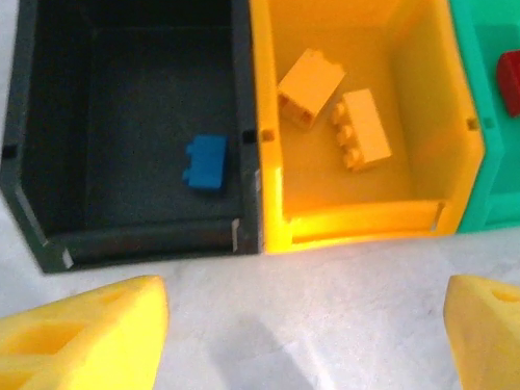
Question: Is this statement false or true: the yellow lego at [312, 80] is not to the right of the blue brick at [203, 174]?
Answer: false

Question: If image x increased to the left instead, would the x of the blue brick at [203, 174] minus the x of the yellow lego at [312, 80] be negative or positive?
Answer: positive

